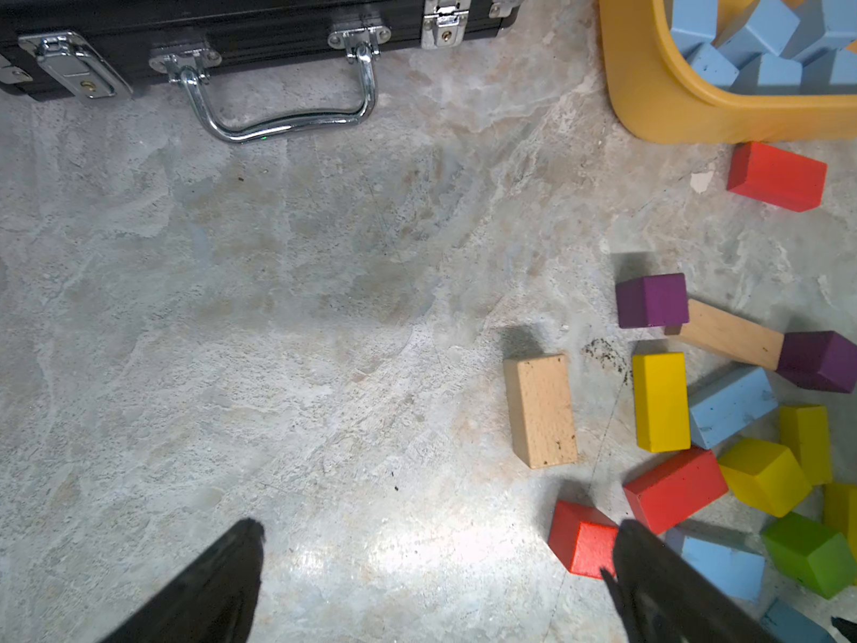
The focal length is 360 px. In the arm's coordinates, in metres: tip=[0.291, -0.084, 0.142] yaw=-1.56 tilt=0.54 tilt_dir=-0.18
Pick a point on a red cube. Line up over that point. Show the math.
Red cube: pixel (584, 540)
Spot straight below the gripper: (414, 426)
Gap right in the picture: about 0.097 m
Gap up in the picture: about -0.060 m
Picture right, in the arm's axes = (cos(yaw), sin(yaw)) = (cos(-1.56), sin(-1.56)) = (0.011, -1.000)
Picture up, in the arm's axes = (-sin(yaw), cos(yaw)) = (1.000, 0.011)
Move = gap right * picture right + gap up * picture up = 0.097 * (0.011, -1.000) + (-0.060) * (1.000, 0.011) = (-0.059, -0.098) m
Target = tip + move = (0.291, -0.084) + (-0.059, -0.098) = (0.232, -0.182) m
Length of the move = sqrt((-0.059)^2 + (-0.098)^2) = 0.114 m
Lined up to begin with (within 0.02 m)? 0.114 >= 0.02, so no
